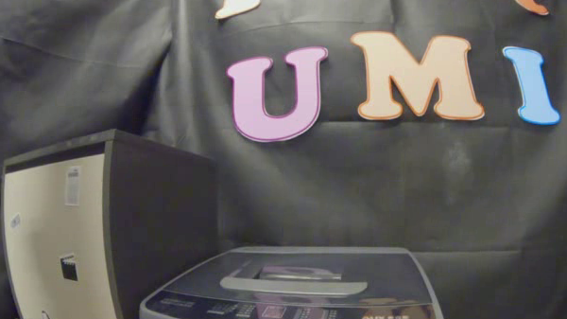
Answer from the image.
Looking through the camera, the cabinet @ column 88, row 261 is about 30 cm away.
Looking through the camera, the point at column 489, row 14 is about 72 cm away.
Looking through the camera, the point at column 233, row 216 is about 83 cm away.
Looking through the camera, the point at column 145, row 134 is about 92 cm away.
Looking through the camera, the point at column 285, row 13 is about 90 cm away.
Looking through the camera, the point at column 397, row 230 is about 69 cm away.
